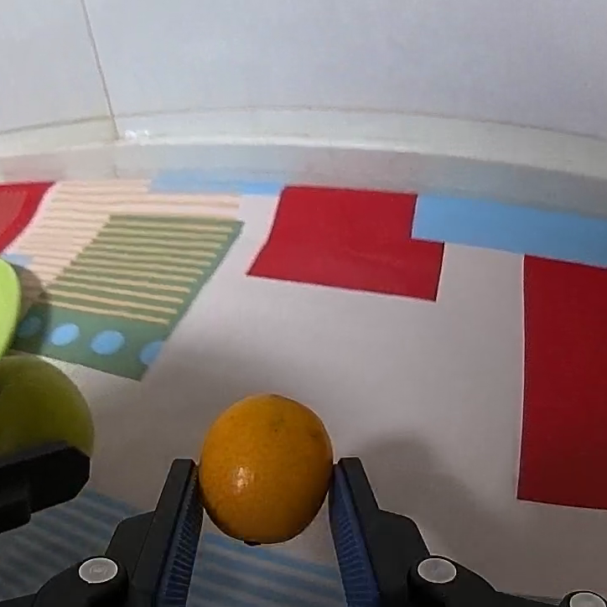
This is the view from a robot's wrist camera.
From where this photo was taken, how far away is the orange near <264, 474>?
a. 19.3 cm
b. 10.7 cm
b
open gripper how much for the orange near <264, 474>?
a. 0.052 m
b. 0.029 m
b
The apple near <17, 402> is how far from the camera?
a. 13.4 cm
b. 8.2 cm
a
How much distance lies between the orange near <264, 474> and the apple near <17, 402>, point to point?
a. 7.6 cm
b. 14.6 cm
a
